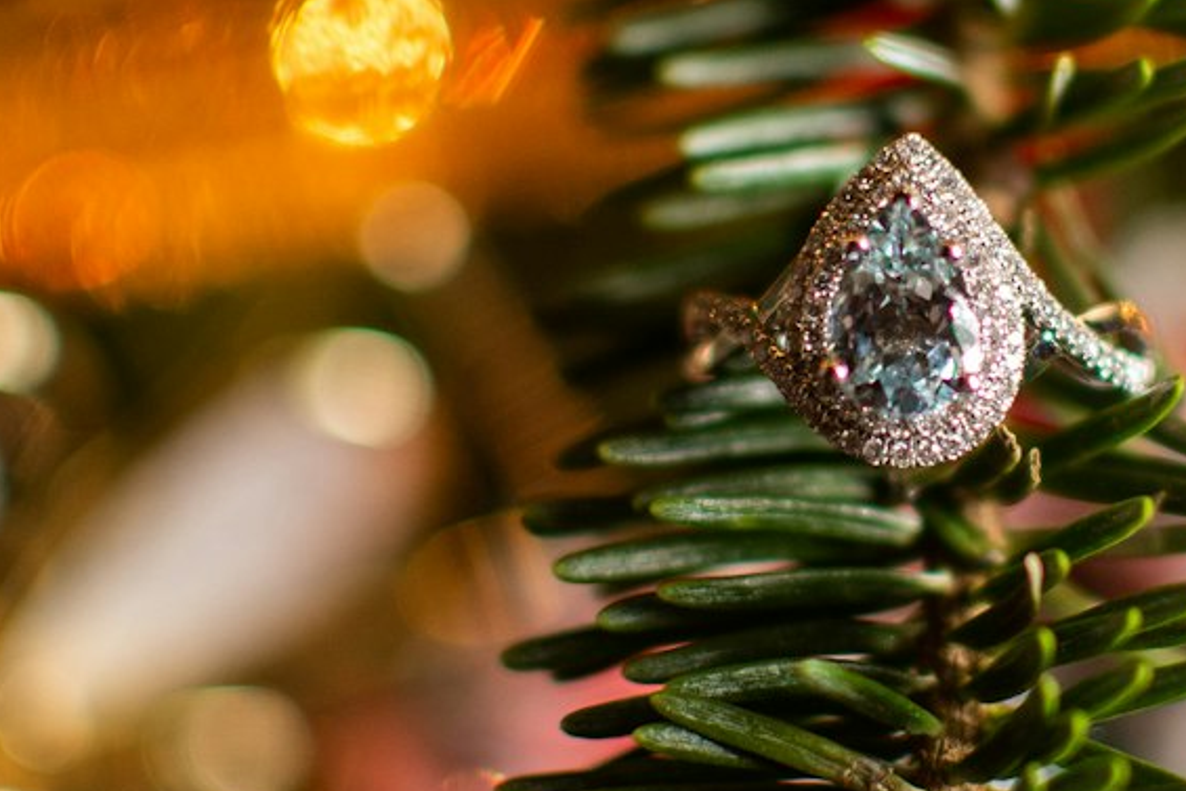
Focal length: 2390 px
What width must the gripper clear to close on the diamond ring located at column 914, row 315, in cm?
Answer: It measures about 1.9 centimeters.
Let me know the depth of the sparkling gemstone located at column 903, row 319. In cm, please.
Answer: 10.0 centimeters from the camera.
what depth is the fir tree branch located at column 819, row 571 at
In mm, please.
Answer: It's about 109 millimeters away.
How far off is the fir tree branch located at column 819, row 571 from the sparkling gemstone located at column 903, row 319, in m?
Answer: Close to 0.015 meters.
